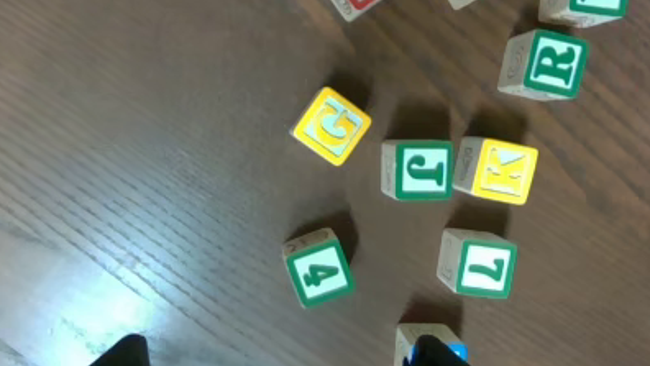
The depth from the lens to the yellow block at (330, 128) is 27 centimetres.
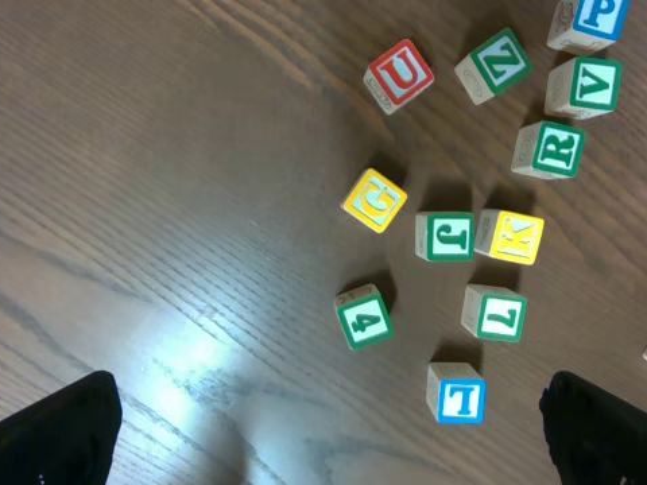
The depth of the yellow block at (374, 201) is 27 centimetres.
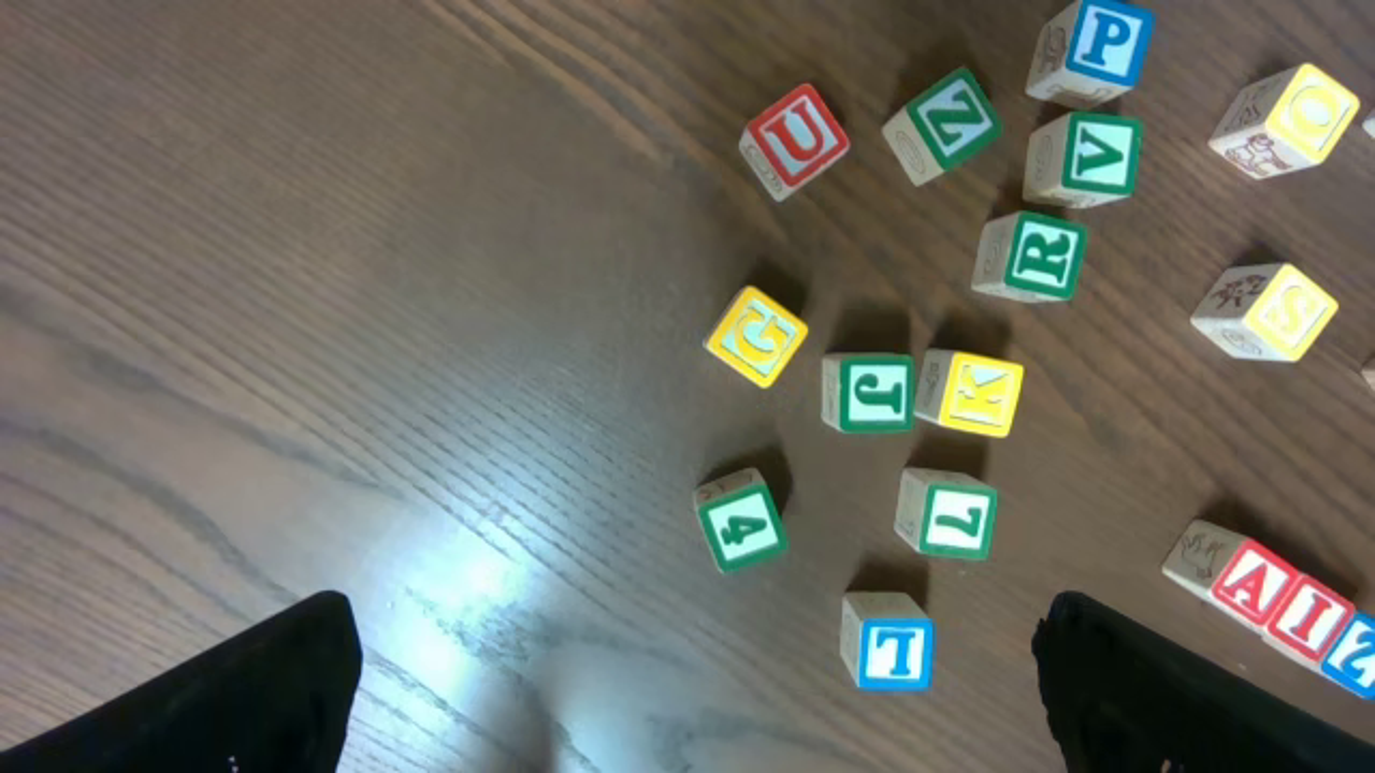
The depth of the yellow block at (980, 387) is 27 centimetres.
